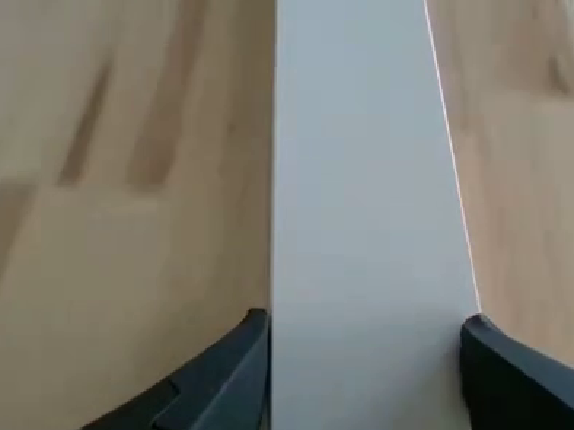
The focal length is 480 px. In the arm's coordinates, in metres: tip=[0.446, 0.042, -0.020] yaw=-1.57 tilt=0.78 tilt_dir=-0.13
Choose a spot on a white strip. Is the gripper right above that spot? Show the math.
White strip: pixel (373, 290)
Spot straight below the gripper: (367, 341)
Error right in the picture ≈ -0.002 m
Error up in the picture ≈ 0.007 m
Picture right, in the arm's axes = (cos(yaw), sin(yaw)) = (cos(-1.57), sin(-1.57)) = (0.001, -1.000)
Picture up, in the arm's axes = (-sin(yaw), cos(yaw)) = (1.000, 0.001)
Move = error right × picture right + error up × picture up = -0.002 × (0.001, -1.000) + 0.007 × (1.000, 0.001) = (0.007, 0.002) m
New position = tip + move = (0.446, 0.042) + (0.007, 0.002) = (0.453, 0.044) m
Length of the move = √(0.007² + 0.002²) = 0.007 m
Lined up (within 0.02 m)? 0.007 < 0.02, so yes
